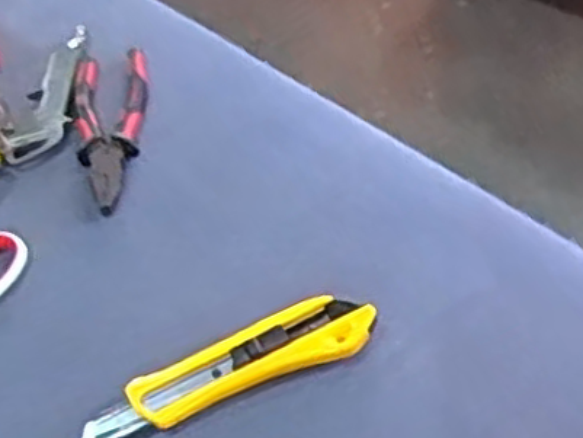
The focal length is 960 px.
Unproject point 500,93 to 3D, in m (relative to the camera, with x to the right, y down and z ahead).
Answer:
(0.376, -0.225, 1.714)

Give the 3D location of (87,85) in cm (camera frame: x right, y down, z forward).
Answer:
(-14.7, -9.7, 69.3)

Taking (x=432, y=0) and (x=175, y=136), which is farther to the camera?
(x=432, y=0)

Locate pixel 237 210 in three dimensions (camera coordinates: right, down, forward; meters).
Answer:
(-0.035, -0.006, 0.616)

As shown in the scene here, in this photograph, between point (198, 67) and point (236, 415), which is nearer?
point (236, 415)

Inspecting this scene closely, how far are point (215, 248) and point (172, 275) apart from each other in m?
0.033

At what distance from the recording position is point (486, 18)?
1.799 m

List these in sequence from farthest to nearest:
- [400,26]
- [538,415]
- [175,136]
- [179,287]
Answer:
[400,26]
[175,136]
[179,287]
[538,415]

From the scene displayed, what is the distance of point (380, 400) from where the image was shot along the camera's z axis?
517mm

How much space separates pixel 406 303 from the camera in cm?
55.6

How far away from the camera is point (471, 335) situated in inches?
21.27

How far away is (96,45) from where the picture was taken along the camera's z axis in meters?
0.726

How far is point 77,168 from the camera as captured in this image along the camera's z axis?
2.137ft

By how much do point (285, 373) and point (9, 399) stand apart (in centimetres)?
16.1

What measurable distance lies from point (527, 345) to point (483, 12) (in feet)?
4.511

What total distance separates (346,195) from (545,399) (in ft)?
0.591

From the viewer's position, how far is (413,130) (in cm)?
173.3

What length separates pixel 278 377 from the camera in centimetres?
52.2

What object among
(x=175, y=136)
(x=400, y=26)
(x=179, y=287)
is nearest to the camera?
(x=179, y=287)

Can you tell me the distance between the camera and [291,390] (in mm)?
522

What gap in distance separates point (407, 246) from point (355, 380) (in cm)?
9.7

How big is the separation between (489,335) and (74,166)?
0.301 m

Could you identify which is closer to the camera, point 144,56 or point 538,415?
point 538,415
